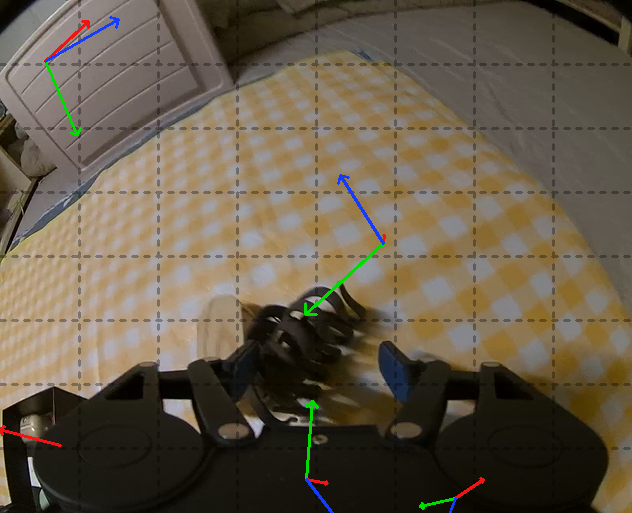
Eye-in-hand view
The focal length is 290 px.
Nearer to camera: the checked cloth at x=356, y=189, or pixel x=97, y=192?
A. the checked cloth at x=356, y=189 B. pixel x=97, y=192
A
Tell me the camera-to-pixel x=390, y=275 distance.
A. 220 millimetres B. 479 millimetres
A
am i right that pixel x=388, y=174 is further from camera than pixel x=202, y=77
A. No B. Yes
A
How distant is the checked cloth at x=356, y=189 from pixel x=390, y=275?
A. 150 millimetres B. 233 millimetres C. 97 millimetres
C
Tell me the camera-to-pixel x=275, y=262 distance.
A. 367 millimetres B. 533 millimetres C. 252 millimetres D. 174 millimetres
C
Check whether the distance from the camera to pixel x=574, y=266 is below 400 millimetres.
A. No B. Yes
B
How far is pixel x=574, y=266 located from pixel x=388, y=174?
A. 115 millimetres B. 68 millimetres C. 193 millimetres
C
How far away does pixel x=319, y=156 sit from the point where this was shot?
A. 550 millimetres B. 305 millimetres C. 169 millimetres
B
